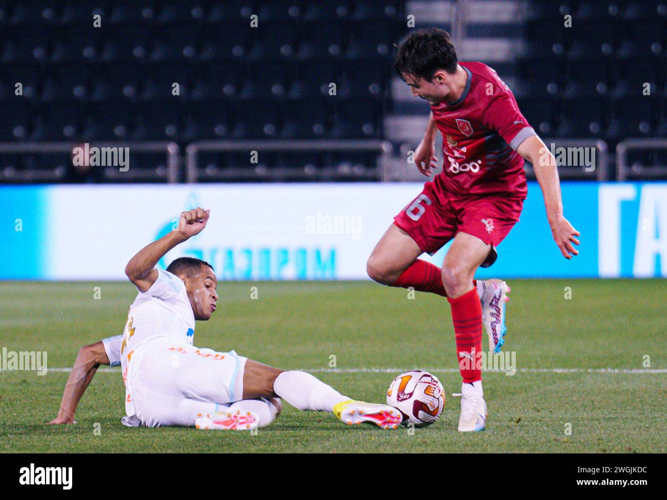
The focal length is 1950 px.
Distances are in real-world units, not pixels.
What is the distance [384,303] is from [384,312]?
1.61m

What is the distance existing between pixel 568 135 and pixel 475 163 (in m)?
18.5

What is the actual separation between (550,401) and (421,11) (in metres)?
20.3

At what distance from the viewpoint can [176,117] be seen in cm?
2914

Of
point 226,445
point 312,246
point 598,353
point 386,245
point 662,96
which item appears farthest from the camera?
point 662,96

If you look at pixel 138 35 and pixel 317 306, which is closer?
pixel 317 306

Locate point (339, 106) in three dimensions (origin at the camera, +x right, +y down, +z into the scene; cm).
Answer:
(8, -212, 2872)

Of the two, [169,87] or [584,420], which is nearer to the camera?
[584,420]

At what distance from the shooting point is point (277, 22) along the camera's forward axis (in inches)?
1166

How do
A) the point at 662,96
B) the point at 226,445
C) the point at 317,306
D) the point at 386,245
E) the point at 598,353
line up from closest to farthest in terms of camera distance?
the point at 226,445 → the point at 386,245 → the point at 598,353 → the point at 317,306 → the point at 662,96

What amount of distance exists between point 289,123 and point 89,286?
6.04m

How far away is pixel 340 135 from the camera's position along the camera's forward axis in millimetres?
28266

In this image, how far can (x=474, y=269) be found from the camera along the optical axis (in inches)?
364

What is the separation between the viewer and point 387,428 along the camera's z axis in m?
8.46

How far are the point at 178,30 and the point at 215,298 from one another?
20.8 metres

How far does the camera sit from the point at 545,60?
29032mm

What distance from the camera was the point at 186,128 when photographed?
29078 mm

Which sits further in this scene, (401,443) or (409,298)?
(409,298)

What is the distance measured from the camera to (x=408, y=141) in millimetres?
28766

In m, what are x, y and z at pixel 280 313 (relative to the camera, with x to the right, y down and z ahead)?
(-0.50, 0.59, 18.34)

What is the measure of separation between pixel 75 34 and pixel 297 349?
17.2m

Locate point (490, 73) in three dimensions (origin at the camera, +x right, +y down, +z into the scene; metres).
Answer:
(0.77, -0.86, 9.52)

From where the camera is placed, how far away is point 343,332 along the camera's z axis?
1577 centimetres
